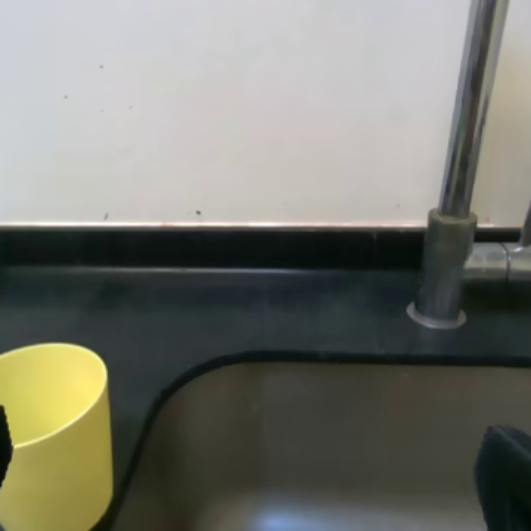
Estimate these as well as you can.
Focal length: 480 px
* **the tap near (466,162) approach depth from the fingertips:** 292 mm
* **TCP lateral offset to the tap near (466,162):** right by 163 mm
